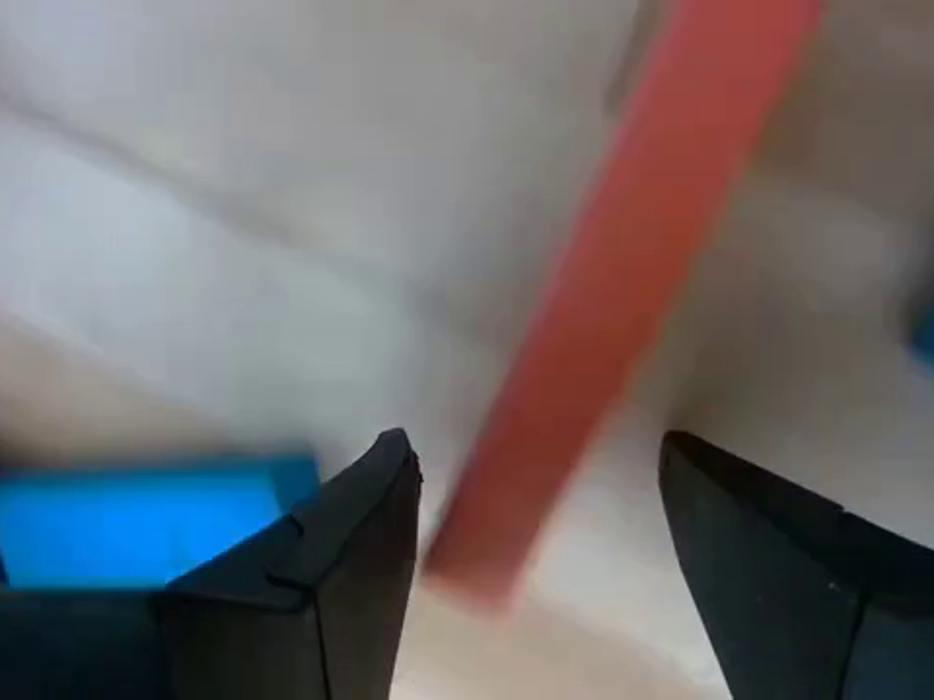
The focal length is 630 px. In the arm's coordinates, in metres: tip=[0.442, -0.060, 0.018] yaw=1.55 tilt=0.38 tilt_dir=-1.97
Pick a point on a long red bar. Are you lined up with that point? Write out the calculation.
Long red bar: pixel (724, 55)
Where the gripper would land: (541, 466)
Gap right in the image ≈ 0.026 m
Gap up in the image ≈ 0.063 m
Image right, in the arm's axes = (cos(yaw), sin(yaw)) = (cos(1.55), sin(1.55)) = (0.021, 1.000)
Image up, in the arm's axes = (-sin(yaw), cos(yaw)) = (-1.000, 0.021)
Move = gap right * image right + gap up * image up = 0.026 * (0.021, 1.000) + 0.063 * (-1.000, 0.021) = (-0.062, 0.027) m
Goal = tip + move = (0.442, -0.060) + (-0.062, 0.027) = (0.380, -0.033) m
Length of the move = sqrt((-0.062)^2 + 0.027^2) = 0.068 m
Lined up (within 0.02 m)? 0.068 >= 0.02, so no
